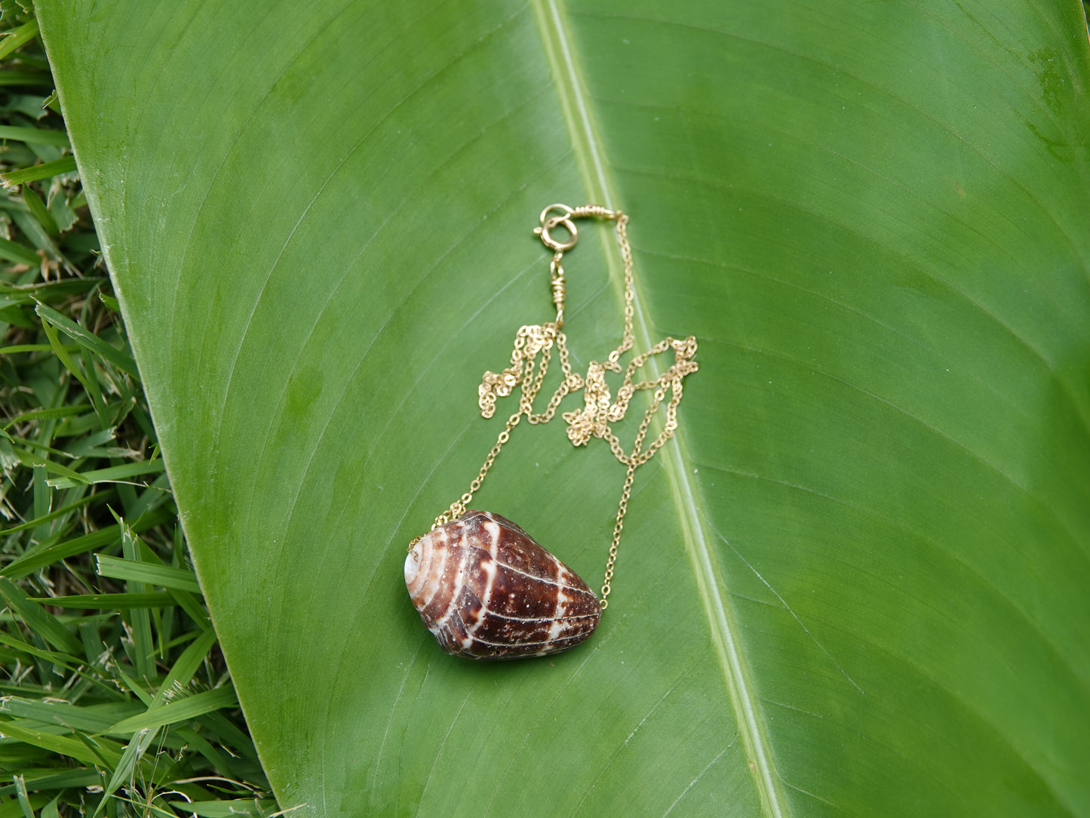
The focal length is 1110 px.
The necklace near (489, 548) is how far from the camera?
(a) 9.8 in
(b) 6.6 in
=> b
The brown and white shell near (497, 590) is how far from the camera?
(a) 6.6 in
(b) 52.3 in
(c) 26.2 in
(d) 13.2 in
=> a
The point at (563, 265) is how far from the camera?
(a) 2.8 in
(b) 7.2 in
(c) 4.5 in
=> b
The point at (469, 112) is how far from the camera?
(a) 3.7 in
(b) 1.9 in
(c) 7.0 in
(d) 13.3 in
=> c
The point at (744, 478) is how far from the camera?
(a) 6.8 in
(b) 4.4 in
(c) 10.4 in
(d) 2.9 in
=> a
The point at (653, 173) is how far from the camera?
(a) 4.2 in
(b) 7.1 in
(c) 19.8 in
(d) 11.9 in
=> b
